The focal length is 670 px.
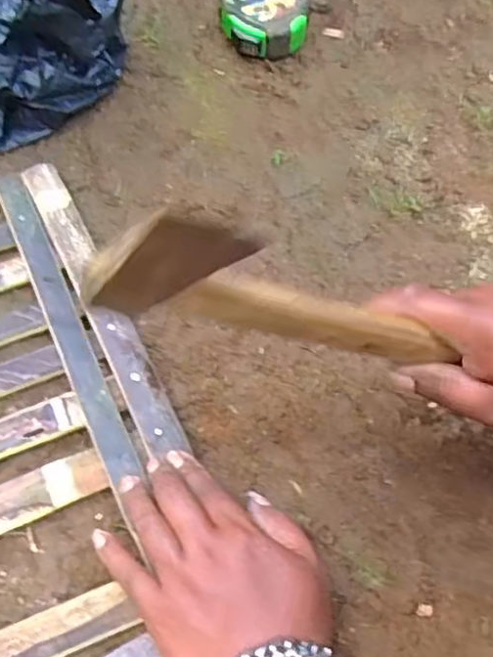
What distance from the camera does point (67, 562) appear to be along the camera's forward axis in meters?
0.439

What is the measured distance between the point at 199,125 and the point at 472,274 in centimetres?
27.6

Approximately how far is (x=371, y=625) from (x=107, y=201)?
1.278 ft

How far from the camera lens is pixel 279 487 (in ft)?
1.536

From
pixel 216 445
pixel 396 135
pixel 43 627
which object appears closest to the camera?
pixel 43 627

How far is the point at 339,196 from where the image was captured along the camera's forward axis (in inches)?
23.10

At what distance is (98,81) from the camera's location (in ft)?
2.007

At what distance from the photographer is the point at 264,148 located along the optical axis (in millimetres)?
611

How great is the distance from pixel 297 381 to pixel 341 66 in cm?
33.9

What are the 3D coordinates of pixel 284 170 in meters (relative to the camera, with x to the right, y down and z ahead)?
(0.033, -0.139, 0.596)

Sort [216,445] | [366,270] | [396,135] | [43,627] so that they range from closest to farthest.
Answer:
[43,627] → [216,445] → [366,270] → [396,135]

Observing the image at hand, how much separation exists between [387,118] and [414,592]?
410 mm

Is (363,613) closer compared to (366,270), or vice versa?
(363,613)

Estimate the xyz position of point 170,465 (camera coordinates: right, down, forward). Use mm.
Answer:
(-50, 91, 444)

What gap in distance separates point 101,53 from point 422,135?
30.0 cm

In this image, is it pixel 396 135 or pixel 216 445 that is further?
pixel 396 135

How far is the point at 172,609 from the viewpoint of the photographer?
1.253ft

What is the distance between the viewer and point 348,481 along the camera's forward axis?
471mm

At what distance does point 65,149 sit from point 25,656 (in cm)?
41.5

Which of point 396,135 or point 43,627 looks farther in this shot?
point 396,135

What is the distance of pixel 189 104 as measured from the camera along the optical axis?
631 millimetres

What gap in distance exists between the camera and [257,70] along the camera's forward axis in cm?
65.0

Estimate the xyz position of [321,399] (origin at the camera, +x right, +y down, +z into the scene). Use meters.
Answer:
(0.055, 0.052, 0.499)
